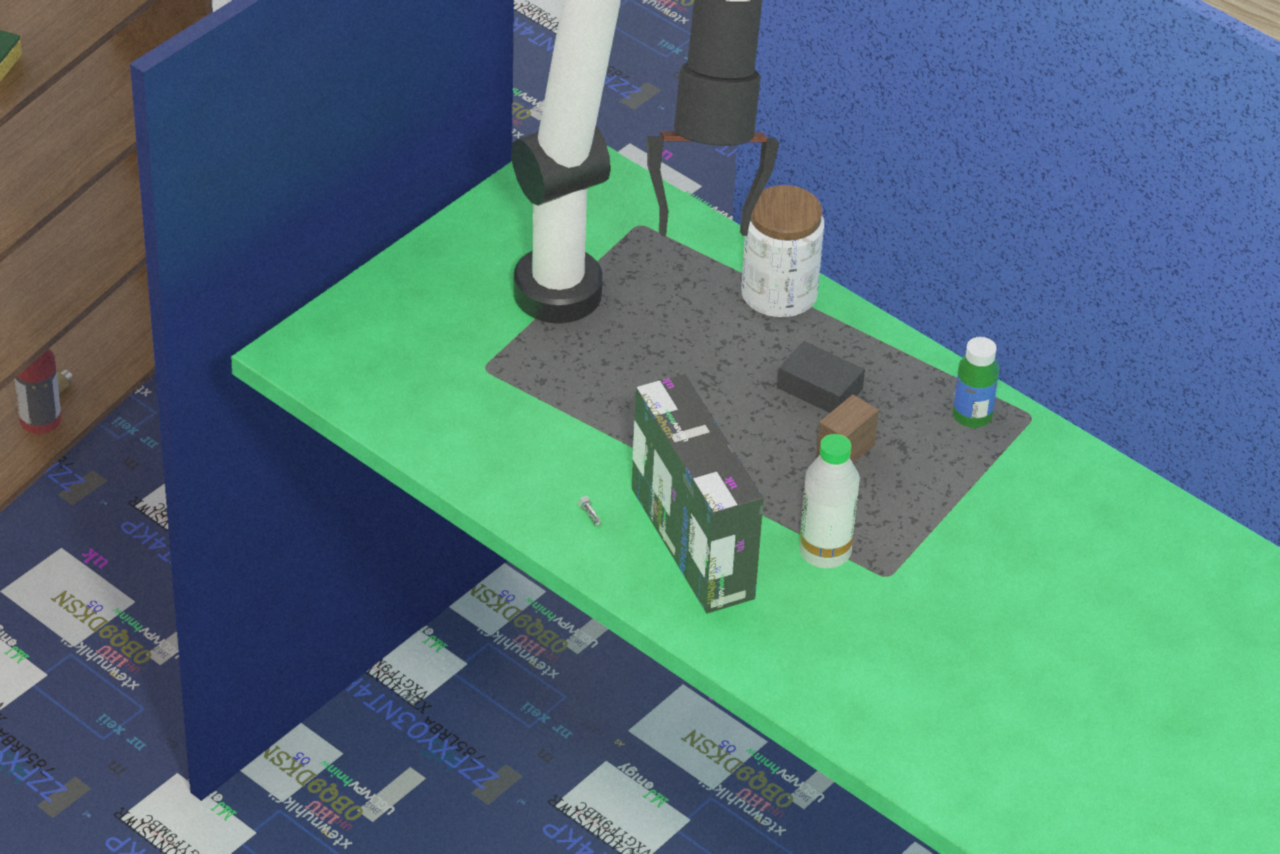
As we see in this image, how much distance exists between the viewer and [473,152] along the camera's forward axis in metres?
4.234

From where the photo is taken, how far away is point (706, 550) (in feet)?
11.759

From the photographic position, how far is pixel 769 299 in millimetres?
3927

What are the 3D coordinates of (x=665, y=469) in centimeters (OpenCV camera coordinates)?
(2.5, 4.2, 363.7)

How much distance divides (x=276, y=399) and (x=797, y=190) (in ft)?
1.968

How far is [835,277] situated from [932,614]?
0.972m

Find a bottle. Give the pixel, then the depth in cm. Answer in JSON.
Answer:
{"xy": [976, 384], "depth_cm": 379.5}

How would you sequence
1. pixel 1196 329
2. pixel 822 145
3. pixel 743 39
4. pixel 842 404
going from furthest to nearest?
pixel 822 145 → pixel 1196 329 → pixel 842 404 → pixel 743 39

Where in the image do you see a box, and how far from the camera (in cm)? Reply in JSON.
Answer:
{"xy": [819, 377], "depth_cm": 384.1}

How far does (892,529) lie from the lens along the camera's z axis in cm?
372.9

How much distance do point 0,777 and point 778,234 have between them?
4.274 feet

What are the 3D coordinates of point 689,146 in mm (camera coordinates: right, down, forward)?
(73, -416, 5407)

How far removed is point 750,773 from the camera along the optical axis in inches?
179.16

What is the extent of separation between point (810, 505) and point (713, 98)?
0.434 metres

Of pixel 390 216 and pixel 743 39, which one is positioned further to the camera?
pixel 390 216

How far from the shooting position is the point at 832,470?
3606 millimetres

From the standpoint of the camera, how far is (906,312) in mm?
4485

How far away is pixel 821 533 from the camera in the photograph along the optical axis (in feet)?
11.988

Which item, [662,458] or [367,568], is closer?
[662,458]
